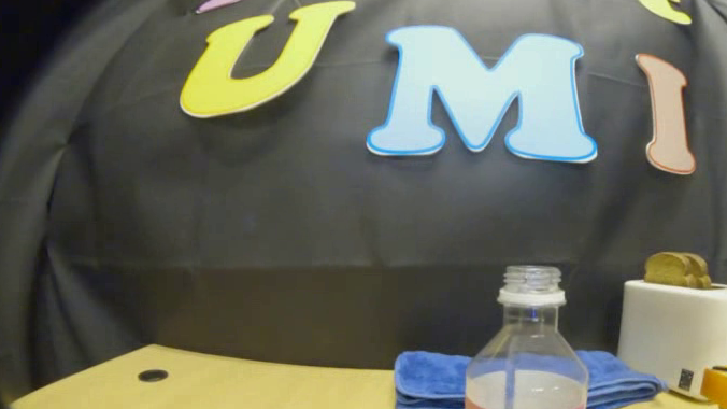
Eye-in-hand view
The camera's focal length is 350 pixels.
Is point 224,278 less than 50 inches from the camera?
Yes
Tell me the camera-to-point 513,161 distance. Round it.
About 20 inches
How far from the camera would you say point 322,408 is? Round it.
About 14 inches
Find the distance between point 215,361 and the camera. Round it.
About 21 inches
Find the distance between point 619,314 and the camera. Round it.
About 17 inches
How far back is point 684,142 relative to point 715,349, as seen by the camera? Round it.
About 10 inches
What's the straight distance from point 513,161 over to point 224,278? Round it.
About 21 inches
